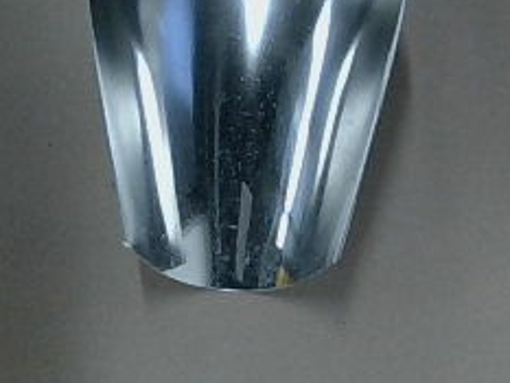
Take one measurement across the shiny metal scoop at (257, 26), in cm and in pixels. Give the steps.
Real size ≈ 9.4 cm
Opposite edges: (95, 26), (397, 26)
Size in the image = 397 - 95 = 302 px
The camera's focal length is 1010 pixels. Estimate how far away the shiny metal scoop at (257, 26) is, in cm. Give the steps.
Distance = focal length · real size / size in the image = 1010 · 9.4 / 302 = 31.4 cm
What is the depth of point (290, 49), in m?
0.316
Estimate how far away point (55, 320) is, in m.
0.352
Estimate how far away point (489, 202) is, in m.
0.346
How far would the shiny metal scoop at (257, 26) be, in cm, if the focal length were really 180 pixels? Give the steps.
Distance = focal length · real size / size in the image = 180 · 9.4 / 302 = 5.6 cm
